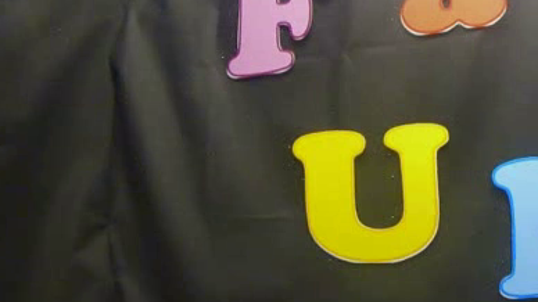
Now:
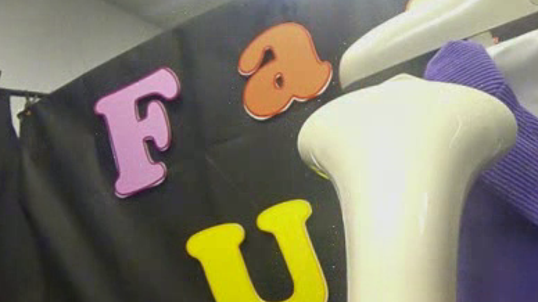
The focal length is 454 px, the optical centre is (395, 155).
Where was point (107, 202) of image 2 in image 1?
[214, 80]
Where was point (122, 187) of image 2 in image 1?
[237, 68]
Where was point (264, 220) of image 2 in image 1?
[392, 137]
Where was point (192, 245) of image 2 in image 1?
[299, 146]
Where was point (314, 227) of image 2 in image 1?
[443, 157]
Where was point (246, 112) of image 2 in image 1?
[400, 24]
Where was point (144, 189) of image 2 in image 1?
[263, 74]
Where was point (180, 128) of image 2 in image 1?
[323, 22]
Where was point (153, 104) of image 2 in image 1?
out of view
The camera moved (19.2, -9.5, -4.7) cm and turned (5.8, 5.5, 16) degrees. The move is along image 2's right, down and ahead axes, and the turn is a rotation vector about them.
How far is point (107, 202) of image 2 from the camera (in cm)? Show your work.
Same point in image 1: (214, 80)
Lens distortion: too large to triangulate
Depth ~ 93.5 cm
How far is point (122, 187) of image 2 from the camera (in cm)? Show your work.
Same point in image 1: (237, 68)
Lens distortion: too large to triangulate
Depth ~ 94.5 cm
